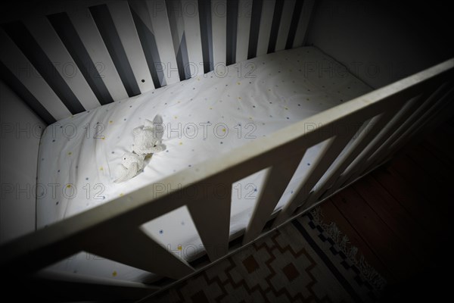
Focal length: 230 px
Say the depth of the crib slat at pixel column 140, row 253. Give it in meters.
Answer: The depth is 0.470 m.
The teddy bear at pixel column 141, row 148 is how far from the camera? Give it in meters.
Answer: About 0.803 m from the camera.
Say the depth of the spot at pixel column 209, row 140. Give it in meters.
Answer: Around 0.866 m.
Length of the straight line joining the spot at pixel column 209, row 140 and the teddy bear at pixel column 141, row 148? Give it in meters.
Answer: It's about 0.240 m.
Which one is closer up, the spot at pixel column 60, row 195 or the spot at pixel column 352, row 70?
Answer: Should be the spot at pixel column 60, row 195.
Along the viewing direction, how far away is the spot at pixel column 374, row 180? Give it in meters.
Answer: About 1.088 m from the camera.
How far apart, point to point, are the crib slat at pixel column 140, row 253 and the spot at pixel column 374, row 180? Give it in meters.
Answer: Straight line: 1.062 m.
